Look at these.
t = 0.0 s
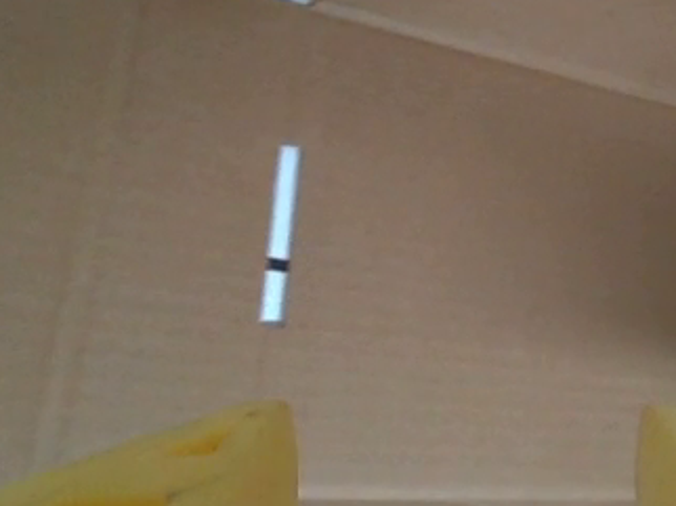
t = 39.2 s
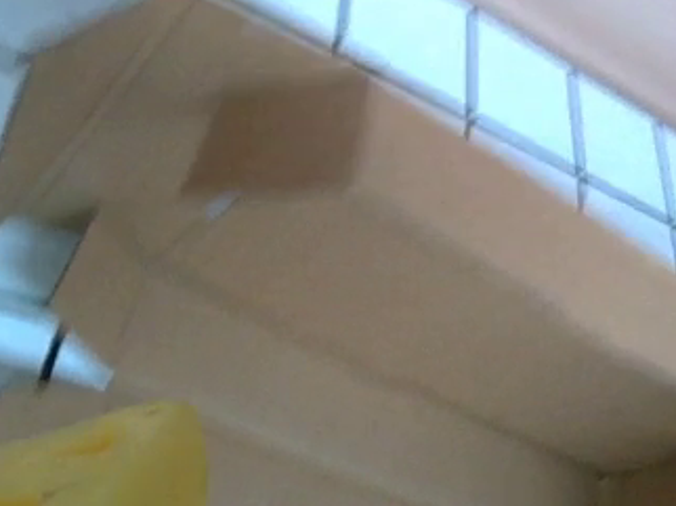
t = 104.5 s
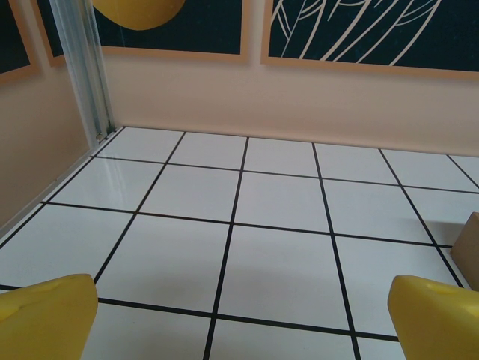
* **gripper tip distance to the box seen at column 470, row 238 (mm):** 256
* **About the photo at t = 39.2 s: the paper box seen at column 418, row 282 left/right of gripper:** left
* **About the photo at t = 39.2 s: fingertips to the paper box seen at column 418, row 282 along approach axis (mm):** 176
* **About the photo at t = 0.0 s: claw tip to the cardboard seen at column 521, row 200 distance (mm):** 216
